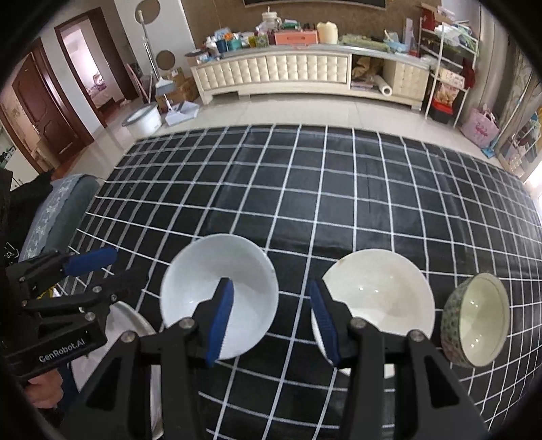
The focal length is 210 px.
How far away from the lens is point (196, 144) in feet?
1.255

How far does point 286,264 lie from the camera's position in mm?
233

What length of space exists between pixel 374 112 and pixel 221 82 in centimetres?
113.0

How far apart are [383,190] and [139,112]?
1.825 meters

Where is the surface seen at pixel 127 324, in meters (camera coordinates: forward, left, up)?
(0.173, 0.161, -0.105)

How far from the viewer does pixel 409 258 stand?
21.1 centimetres

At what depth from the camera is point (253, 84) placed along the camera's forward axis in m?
1.240

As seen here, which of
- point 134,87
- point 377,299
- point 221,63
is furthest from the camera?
point 134,87

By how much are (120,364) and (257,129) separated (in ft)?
1.345

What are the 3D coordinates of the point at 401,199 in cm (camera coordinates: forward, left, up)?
(25.3, -18.7, 4.4)

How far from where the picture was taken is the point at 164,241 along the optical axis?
10.72 inches

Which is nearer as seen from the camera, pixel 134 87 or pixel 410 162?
pixel 410 162

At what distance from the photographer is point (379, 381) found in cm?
4.4

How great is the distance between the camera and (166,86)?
1149 mm

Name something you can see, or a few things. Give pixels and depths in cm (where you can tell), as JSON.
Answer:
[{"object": "small patterned bowl", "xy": [474, 322]}, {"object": "pale tiled floor", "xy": [305, 108], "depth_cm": 118.3}, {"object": "brown door", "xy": [44, 112]}, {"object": "cream bowl", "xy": [383, 294], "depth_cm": 17.8}, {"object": "white bowl", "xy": [203, 288], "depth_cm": 20.4}, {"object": "long cream cabinet", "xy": [281, 74], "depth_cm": 115.1}]

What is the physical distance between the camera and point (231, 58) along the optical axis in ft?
3.443

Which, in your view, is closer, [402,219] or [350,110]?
[402,219]

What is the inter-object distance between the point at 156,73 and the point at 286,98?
101.2cm
